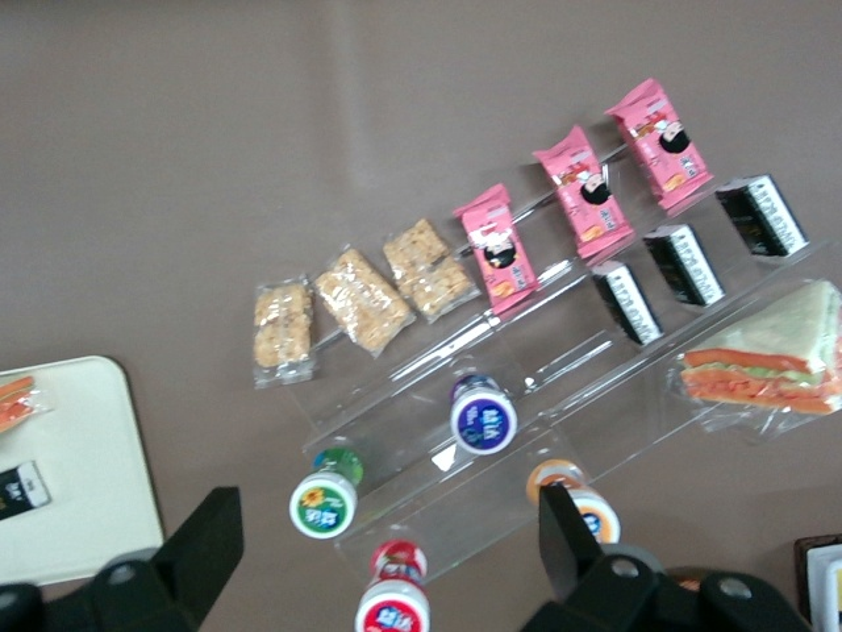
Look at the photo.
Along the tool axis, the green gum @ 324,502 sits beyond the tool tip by 27 centimetres.
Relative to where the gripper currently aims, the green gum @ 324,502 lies 8 centimetres to the left and 14 centimetres down.
